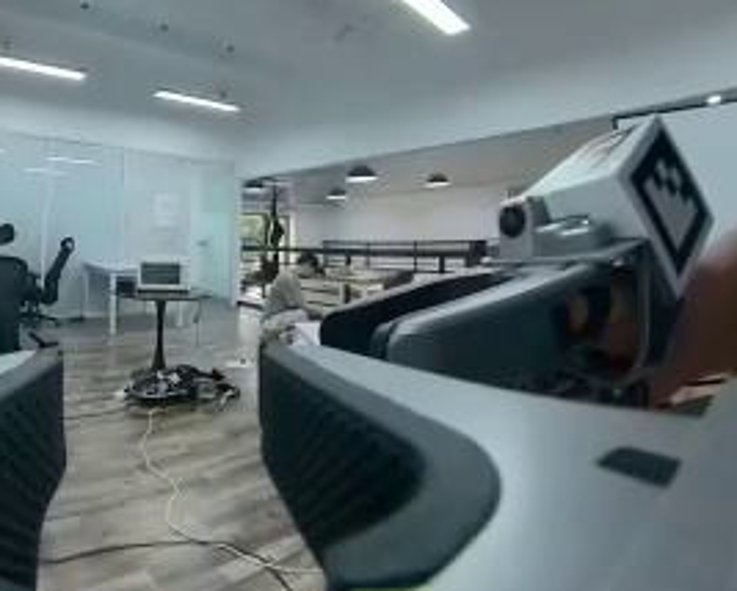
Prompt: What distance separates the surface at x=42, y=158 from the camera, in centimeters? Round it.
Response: 388 centimeters

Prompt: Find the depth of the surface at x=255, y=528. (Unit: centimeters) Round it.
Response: 172 centimeters

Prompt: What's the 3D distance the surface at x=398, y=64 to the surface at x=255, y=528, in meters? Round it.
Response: 5.25 meters

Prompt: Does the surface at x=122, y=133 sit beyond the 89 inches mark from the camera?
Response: Yes

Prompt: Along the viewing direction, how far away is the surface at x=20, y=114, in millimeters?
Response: 3544 millimeters

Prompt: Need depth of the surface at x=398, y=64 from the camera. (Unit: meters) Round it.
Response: 5.16 meters

